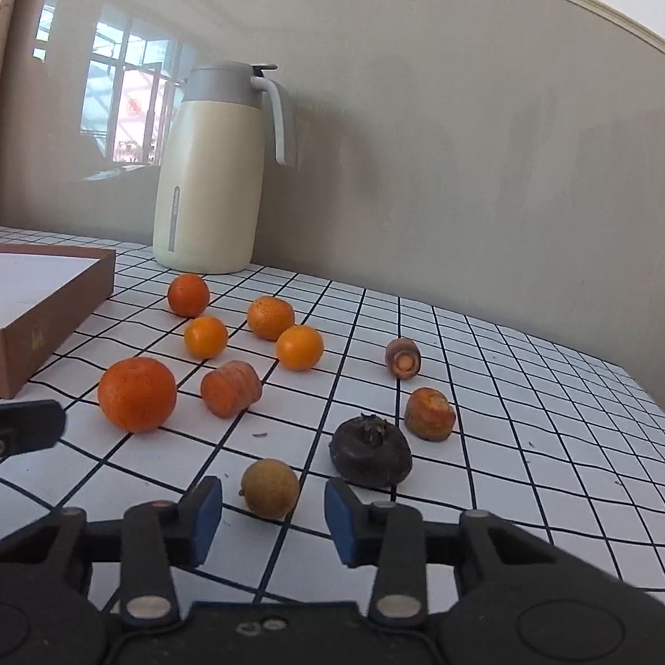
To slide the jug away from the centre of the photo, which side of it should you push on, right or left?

Right

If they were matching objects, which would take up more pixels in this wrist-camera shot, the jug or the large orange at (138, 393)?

The large orange

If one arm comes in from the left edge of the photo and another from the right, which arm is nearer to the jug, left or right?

Left

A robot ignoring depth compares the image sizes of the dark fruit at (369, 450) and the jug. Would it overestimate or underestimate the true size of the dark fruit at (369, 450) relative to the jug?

Overestimate

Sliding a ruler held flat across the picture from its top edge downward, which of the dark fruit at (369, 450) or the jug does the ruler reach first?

The jug

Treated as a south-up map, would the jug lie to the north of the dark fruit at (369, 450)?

No

